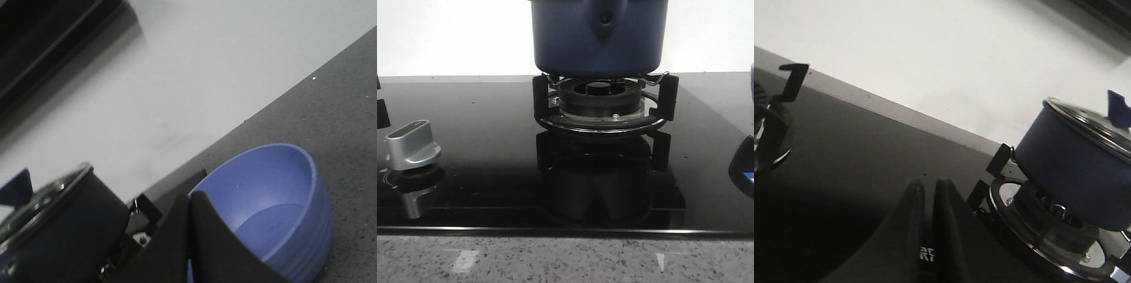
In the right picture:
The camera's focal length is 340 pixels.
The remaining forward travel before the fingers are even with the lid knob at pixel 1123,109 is 25.7cm.
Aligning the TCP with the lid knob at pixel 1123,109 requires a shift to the right.
